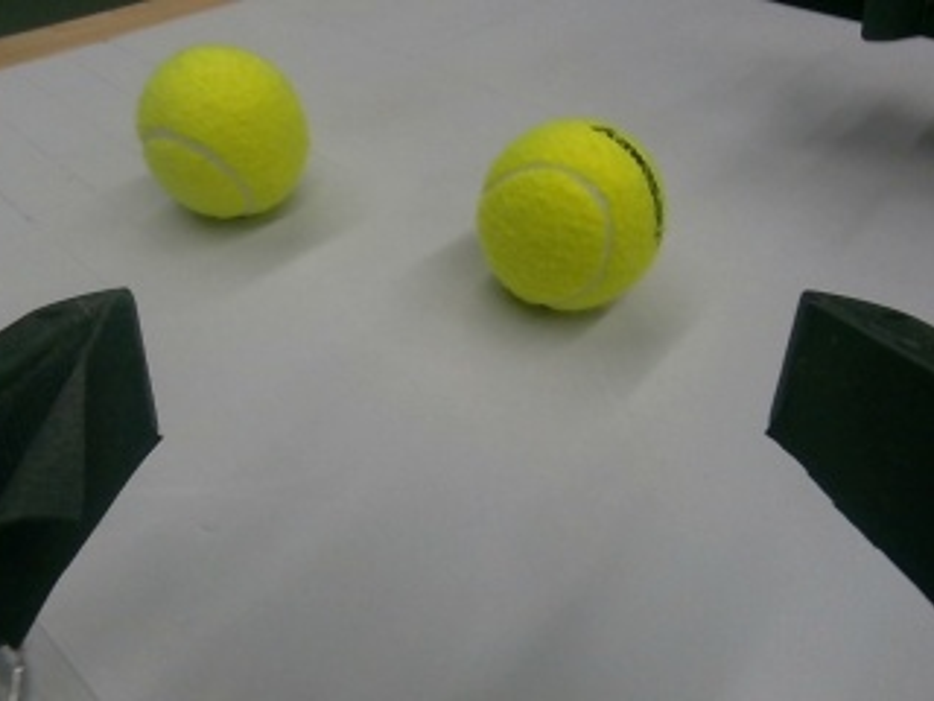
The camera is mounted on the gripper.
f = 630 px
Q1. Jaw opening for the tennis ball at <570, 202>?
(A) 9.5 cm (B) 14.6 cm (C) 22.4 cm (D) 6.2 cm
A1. D

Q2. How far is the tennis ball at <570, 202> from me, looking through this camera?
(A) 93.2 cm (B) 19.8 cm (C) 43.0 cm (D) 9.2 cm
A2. B

